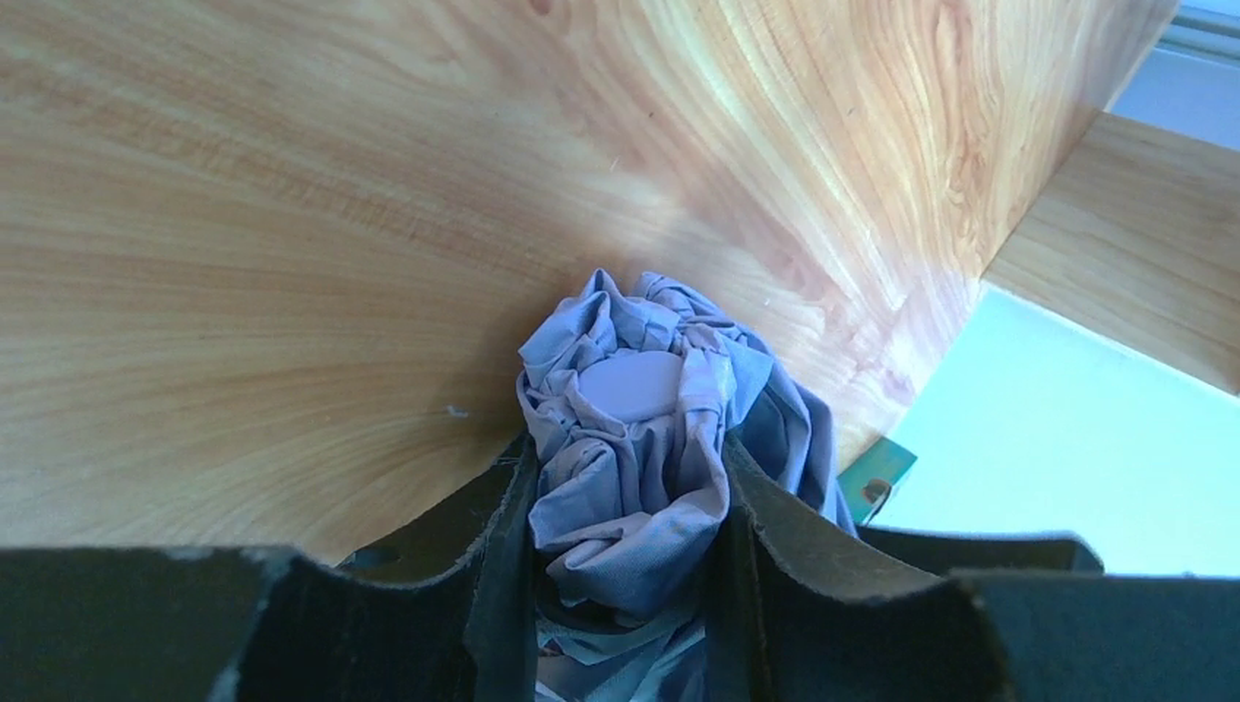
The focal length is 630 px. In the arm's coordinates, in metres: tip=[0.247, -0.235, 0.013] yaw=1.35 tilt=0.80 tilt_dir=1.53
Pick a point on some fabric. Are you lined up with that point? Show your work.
Fabric: at (630, 508)
Where the gripper would land, going straight down: (580, 395)
Offset right in the picture: about -0.023 m (measured in the arm's xy plane; from this camera angle, the point appears right of the landing spot)
Offset up in the picture: about 0.018 m (measured in the arm's xy plane; from this camera angle, the point appears below the landing spot)
Picture right, in the arm's axes = (cos(yaw), sin(yaw)) = (cos(1.35), sin(1.35)) = (0.219, 0.976)
Picture up, in the arm's axes = (-sin(yaw), cos(yaw)) = (-0.976, 0.219)
Move = offset right * picture right + offset up * picture up = -0.023 * (0.219, 0.976) + 0.018 * (-0.976, 0.219) = (-0.023, -0.019) m
Target = tip + move = (0.247, -0.235) + (-0.023, -0.019) = (0.224, -0.254) m
Length of the move = sqrt((-0.023)^2 + (-0.019)^2) = 0.030 m
Lined up (within 0.02 m)? 0.030 >= 0.02, so no
